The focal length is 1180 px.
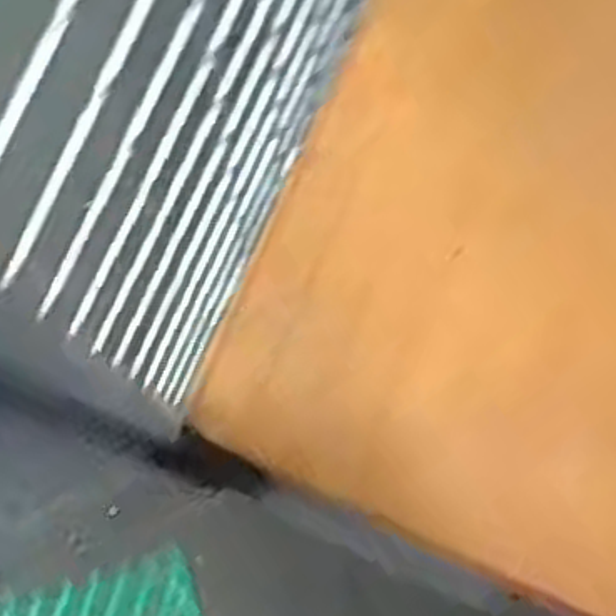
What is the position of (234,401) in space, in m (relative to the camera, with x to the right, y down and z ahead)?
(-0.047, 0.060, 0.755)

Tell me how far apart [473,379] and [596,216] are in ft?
0.454

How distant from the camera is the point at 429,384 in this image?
772 millimetres

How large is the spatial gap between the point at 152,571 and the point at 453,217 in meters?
0.369

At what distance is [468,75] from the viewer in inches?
29.68

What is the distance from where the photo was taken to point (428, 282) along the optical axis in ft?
2.523

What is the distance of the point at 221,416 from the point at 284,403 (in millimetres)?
42

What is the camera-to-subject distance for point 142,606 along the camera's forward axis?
0.475m

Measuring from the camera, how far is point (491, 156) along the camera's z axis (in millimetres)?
768

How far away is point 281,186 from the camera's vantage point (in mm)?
757

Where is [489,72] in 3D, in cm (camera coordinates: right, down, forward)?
(11.7, -15.2, 75.6)

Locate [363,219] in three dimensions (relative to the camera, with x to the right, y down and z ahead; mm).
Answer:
(36, -57, 758)

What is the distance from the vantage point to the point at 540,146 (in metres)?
0.773

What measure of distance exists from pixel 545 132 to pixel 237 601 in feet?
2.002

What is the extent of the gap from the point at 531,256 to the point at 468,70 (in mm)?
129

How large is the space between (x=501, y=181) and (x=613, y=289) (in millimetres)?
108

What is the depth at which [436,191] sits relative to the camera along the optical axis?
0.762 meters

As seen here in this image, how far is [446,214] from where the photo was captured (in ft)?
2.512
